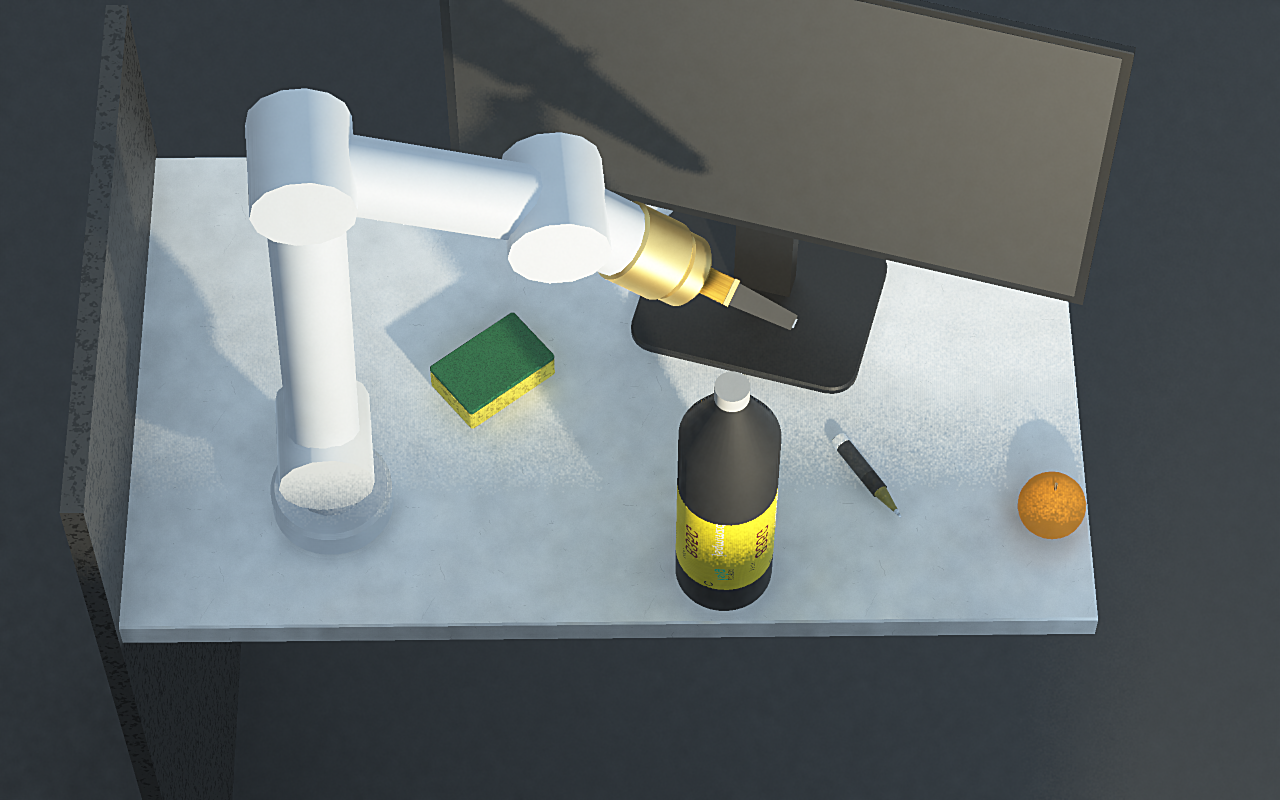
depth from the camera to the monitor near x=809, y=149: 3.0 metres
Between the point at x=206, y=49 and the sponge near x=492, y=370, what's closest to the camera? the sponge near x=492, y=370
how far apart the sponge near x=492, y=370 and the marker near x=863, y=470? 0.4 metres
